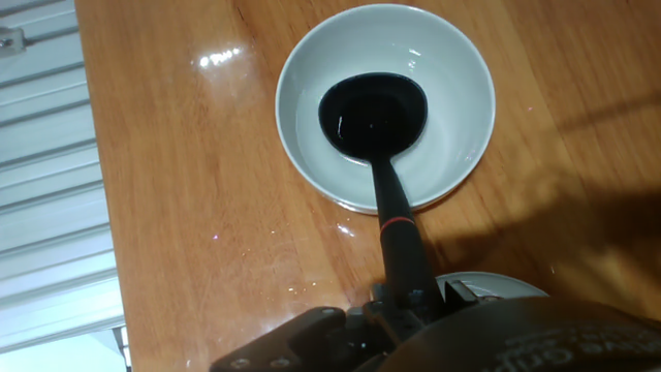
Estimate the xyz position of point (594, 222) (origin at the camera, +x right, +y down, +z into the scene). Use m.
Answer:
(0.237, 0.032, 0.432)

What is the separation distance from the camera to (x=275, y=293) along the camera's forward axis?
1.400 ft

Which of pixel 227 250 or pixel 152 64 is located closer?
pixel 227 250

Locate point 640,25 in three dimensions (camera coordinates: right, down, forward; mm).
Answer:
(312, -167, 481)

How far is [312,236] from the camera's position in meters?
0.439

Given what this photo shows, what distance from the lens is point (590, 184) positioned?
0.441 metres

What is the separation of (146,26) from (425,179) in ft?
1.109

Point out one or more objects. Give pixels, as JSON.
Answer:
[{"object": "water", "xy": [310, 124]}]

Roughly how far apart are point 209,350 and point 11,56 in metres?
0.380

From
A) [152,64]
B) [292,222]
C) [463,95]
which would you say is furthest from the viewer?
[152,64]

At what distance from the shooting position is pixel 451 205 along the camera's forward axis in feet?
1.448

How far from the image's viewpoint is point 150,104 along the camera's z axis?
480 mm

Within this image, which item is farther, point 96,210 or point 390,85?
point 96,210

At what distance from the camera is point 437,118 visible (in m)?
0.440

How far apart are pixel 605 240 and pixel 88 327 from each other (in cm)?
47.8

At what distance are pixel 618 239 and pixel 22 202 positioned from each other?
0.569 metres

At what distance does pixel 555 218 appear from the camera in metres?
0.434

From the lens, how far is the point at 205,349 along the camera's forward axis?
417mm
